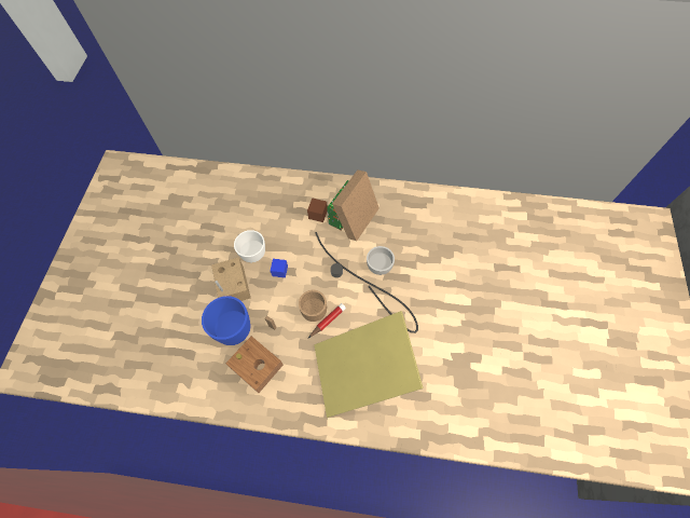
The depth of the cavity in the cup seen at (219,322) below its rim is 6.3 centimeters.
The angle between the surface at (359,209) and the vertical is 19°.
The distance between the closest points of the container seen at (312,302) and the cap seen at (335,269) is 6.1 centimeters.
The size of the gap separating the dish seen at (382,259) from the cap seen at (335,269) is 5.9 centimeters.
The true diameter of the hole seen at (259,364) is 2.3 centimeters.
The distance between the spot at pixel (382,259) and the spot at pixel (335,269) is 11.7 centimeters.
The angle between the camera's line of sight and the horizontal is 63°.
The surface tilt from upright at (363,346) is 59°.
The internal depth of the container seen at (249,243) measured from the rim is 3.7 centimeters.
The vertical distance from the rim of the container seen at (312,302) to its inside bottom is 3.8 centimeters.
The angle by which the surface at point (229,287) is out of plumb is 89°.
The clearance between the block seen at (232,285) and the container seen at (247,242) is 0.9 centimeters.
